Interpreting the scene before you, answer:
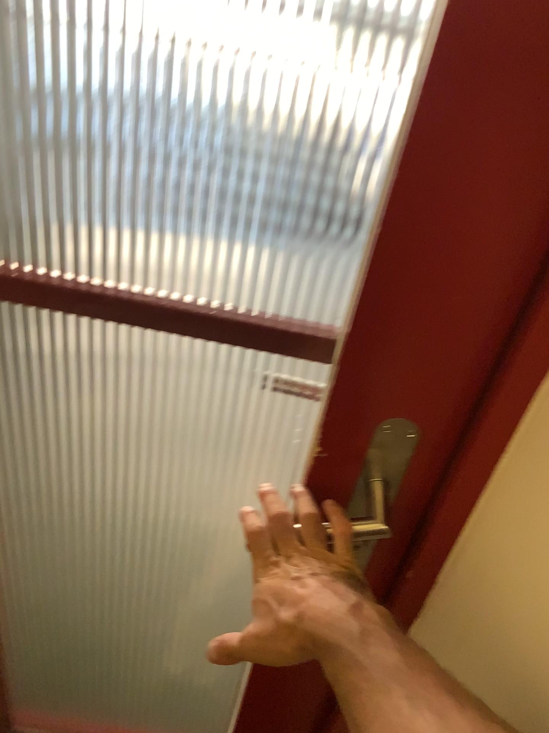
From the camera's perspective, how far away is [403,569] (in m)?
0.62

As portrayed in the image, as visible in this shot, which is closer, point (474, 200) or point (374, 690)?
point (374, 690)

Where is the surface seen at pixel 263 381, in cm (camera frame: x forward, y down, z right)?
(137, 4, -3)

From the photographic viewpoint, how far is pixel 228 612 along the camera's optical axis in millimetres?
1195

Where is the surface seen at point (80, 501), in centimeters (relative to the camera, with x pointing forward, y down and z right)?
(174, 39, -56)

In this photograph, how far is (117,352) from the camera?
2.34 meters

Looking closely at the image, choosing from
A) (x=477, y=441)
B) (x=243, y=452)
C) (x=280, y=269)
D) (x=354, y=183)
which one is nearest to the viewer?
(x=477, y=441)

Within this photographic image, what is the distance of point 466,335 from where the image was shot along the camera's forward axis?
0.47 m

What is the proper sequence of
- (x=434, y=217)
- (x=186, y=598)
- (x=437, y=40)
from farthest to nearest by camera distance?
(x=186, y=598) > (x=434, y=217) > (x=437, y=40)

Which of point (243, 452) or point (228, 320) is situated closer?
point (228, 320)

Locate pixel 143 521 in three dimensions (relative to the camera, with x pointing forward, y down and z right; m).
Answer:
(1.73, 0.44, -0.38)

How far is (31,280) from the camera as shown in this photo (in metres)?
0.56

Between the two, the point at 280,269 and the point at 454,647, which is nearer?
the point at 454,647

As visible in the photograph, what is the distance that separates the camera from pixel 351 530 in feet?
1.74

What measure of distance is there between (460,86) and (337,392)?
0.82ft

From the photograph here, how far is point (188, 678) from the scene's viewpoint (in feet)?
4.47

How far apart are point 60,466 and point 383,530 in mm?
1498

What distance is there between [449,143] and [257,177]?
2.61ft

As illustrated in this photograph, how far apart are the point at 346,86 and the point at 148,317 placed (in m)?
0.62

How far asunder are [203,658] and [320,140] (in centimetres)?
107

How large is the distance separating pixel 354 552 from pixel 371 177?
685mm

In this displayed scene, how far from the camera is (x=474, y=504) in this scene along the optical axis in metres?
0.52

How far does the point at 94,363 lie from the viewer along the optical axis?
7.37 ft
